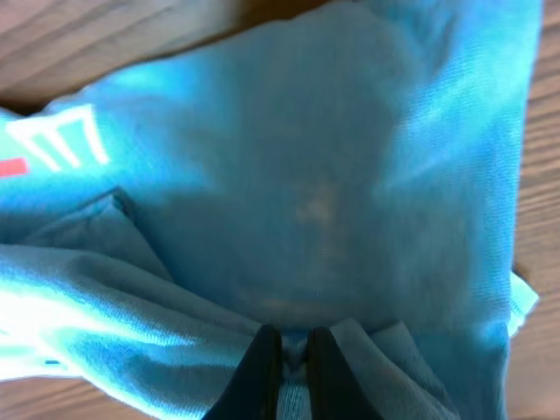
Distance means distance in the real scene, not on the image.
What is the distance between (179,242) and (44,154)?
6.1cm

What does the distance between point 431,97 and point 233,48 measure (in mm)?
69

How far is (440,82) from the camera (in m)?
0.12

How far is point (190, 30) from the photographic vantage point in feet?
0.45

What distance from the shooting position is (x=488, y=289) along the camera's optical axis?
15.6 centimetres

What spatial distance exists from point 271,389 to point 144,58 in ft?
0.41

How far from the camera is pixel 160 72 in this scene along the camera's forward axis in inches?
5.32

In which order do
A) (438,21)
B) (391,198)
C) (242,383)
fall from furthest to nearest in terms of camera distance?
(391,198)
(438,21)
(242,383)

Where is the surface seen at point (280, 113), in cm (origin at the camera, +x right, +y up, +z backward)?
(0.0, 3.5, -13.6)

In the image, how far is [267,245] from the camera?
0.513ft

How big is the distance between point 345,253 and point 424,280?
35 millimetres

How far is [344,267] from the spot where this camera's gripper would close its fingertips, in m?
0.07

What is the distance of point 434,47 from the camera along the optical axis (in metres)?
0.12

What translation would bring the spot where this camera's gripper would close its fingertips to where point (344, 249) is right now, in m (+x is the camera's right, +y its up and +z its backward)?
(0.023, 0.018, -0.059)

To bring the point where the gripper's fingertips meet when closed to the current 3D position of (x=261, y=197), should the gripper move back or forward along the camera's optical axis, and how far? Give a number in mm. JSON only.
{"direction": "forward", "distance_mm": 55}

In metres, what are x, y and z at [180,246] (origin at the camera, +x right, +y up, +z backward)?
(-0.042, -0.015, -0.161)

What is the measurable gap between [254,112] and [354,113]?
0.04 metres

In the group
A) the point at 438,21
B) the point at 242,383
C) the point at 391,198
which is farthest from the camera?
the point at 391,198

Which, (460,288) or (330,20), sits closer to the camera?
(330,20)

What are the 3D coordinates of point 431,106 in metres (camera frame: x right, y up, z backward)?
(0.052, 0.035, -0.128)

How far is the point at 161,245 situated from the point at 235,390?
109 millimetres

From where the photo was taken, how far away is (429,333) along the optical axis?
163 millimetres

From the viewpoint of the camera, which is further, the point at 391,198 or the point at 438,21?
the point at 391,198

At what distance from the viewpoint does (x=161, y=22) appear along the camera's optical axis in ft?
0.44

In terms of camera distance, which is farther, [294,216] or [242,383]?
[294,216]

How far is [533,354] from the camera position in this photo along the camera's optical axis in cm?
26.4

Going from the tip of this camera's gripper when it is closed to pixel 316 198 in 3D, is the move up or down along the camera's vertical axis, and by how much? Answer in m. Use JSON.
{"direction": "up", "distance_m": 0.039}
